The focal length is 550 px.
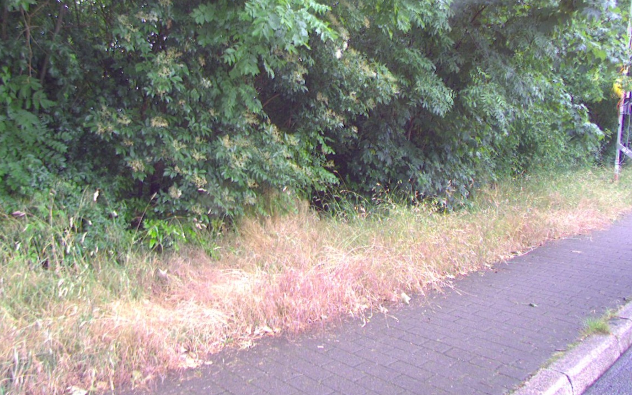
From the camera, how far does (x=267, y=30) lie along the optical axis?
11.6ft

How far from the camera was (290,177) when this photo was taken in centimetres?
546

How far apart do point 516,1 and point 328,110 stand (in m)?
3.01

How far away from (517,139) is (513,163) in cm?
47

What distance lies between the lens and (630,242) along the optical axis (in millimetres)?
8495

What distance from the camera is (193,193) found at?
5.03m

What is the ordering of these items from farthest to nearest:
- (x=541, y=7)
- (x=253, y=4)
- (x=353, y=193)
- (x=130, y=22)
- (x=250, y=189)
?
(x=353, y=193) > (x=541, y=7) > (x=250, y=189) > (x=130, y=22) > (x=253, y=4)

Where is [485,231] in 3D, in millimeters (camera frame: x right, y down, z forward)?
(2056, 379, 7286)

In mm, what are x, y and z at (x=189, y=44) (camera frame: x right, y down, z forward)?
(-1013, -1181, 4244)

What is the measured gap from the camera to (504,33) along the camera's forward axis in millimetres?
8156

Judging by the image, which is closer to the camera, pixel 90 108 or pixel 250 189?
pixel 90 108

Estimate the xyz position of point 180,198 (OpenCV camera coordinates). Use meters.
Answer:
(-1.21, 0.02, 4.83)

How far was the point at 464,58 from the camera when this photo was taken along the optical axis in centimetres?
782

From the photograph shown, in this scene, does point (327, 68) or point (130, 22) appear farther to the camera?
point (327, 68)

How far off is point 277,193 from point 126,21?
8.93ft

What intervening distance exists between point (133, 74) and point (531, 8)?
557 centimetres

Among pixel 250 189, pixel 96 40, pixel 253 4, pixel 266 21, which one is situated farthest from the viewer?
pixel 250 189

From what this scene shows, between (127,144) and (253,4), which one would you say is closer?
(253,4)

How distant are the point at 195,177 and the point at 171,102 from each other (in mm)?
693

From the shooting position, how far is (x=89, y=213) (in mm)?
4296

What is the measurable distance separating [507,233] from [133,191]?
4.58 meters

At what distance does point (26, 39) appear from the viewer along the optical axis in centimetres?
387

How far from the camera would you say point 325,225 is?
6982mm
